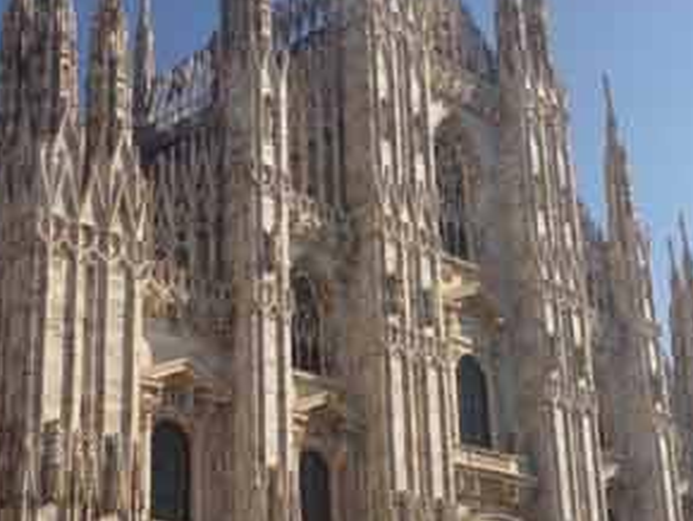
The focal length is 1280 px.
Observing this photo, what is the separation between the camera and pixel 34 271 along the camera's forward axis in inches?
1057

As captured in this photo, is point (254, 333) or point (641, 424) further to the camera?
point (641, 424)

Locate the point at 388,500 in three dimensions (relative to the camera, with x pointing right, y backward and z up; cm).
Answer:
(105, -3183, -602)

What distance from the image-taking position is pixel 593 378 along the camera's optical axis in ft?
133

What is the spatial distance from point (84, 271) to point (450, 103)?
1736 centimetres

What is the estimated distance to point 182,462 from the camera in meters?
29.7

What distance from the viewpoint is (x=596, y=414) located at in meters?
39.3

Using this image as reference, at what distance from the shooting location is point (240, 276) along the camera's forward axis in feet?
103

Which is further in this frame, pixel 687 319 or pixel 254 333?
pixel 687 319

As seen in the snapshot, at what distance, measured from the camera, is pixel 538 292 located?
39.3 metres

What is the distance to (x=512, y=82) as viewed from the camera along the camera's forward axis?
4296 centimetres

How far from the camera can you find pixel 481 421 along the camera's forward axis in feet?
125

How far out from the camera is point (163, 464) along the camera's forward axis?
29.4 metres

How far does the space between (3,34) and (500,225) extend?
17237 millimetres

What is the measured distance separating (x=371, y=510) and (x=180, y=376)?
6280 millimetres

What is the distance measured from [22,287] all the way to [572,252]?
787 inches

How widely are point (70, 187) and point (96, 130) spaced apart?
2281mm

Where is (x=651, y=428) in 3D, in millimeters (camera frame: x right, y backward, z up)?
(9889, -41108, -5463)

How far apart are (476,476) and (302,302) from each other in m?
7.04

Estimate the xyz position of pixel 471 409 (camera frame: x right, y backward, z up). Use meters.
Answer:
(3.75, -37.95, -4.46)

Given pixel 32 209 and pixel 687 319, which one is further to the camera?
pixel 687 319
